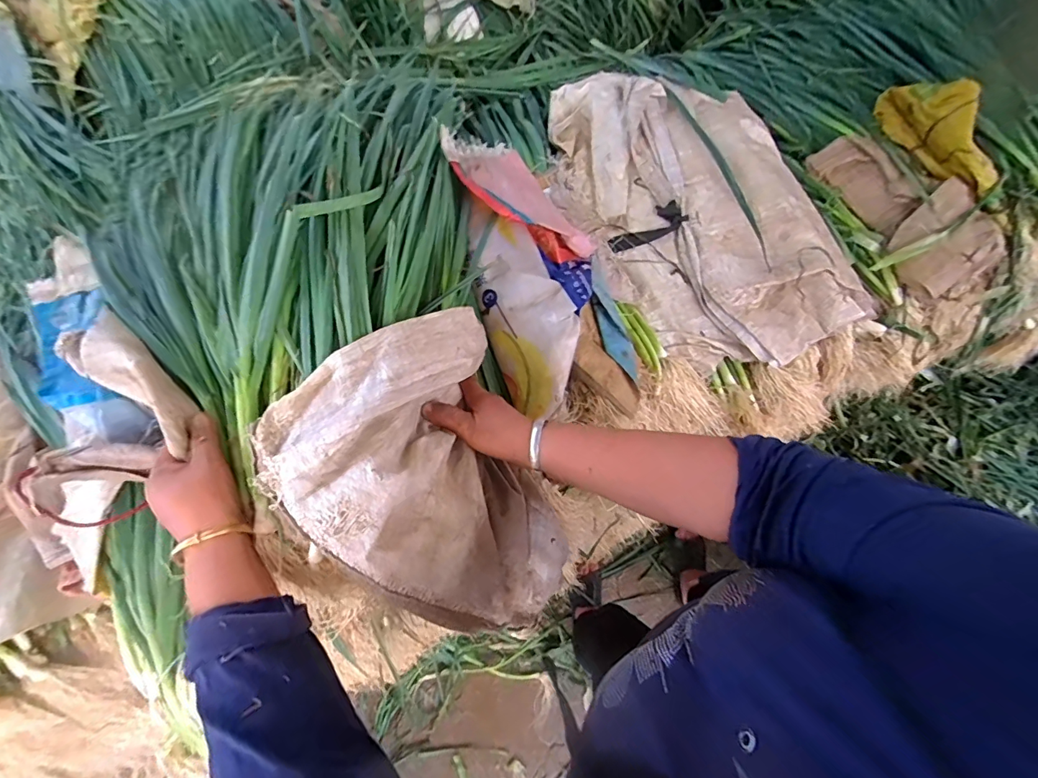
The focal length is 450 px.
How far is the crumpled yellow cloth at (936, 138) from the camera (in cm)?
70.3
